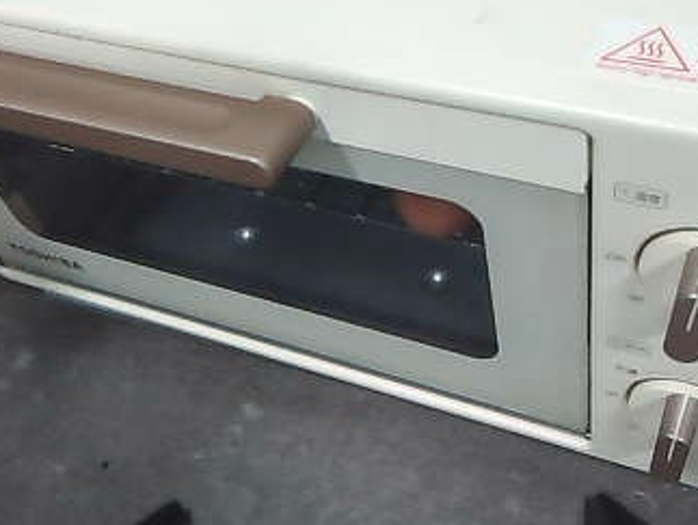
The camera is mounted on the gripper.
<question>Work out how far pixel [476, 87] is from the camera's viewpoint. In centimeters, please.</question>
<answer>24.5 cm</answer>
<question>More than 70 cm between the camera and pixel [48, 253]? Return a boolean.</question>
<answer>false</answer>
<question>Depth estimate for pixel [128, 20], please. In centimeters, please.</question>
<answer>29.0 cm</answer>
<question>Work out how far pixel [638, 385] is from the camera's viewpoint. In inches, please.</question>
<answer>12.4 in</answer>
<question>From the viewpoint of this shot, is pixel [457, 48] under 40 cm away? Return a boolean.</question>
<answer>true</answer>
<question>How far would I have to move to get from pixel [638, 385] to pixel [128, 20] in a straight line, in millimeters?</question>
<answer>195 mm</answer>
